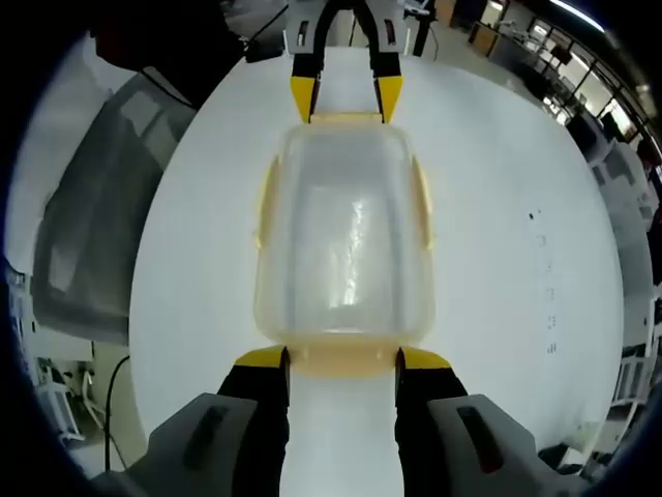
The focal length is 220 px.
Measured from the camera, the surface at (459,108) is 310 millimetres away.
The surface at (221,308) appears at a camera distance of 198 millimetres.
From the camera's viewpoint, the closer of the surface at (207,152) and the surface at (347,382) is the surface at (347,382).
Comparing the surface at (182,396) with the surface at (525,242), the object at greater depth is the surface at (525,242).
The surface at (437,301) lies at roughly 204 millimetres from the camera.
